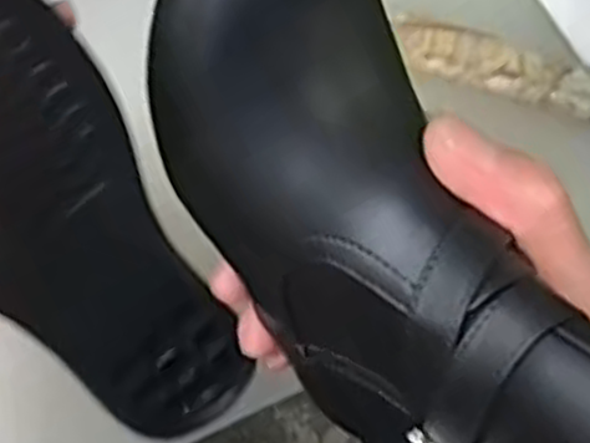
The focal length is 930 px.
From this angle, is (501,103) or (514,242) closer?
(514,242)

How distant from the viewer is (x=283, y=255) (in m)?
0.281

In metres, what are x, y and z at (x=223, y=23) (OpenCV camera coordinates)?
(-0.019, -0.054, 0.253)

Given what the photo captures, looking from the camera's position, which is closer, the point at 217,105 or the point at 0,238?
the point at 217,105

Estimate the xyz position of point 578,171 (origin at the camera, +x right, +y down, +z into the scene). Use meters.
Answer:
(0.138, -0.025, 0.472)

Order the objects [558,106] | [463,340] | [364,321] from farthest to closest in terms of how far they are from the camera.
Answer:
[558,106], [364,321], [463,340]

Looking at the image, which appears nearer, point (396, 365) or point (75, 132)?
point (396, 365)

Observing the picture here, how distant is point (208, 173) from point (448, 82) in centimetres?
21.4

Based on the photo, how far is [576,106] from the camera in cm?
44.9

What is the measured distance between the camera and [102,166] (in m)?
0.308

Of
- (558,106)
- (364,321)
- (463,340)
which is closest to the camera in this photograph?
(463,340)

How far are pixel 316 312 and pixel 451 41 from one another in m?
0.215

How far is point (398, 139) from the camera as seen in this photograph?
0.280m

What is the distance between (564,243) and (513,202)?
0.060ft

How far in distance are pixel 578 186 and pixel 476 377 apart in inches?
10.10

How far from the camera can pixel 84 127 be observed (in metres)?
0.298

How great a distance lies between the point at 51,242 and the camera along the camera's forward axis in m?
0.312

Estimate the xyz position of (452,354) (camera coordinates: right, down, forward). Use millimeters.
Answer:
(40, 34, 244)

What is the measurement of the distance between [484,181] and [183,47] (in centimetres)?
9.0

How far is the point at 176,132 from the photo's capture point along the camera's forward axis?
270 mm

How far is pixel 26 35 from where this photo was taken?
27.7 cm

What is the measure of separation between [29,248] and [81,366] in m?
0.050

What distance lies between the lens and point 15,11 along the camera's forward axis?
0.890ft
